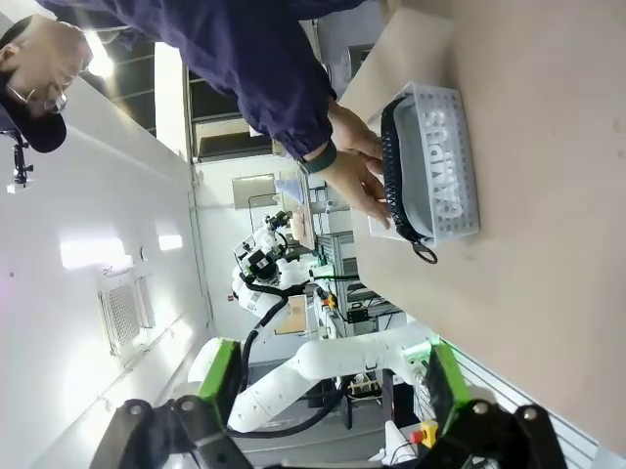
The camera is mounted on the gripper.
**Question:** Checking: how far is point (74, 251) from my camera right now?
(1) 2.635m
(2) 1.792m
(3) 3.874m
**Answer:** 1

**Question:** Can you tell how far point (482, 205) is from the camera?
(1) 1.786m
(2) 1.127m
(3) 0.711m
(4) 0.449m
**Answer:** 4

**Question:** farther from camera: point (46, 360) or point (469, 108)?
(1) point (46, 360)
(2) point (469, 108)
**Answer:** 1

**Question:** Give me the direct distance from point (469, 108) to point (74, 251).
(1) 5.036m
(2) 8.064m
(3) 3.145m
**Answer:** 3

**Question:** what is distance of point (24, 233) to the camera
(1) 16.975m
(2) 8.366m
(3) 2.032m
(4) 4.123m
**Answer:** 3

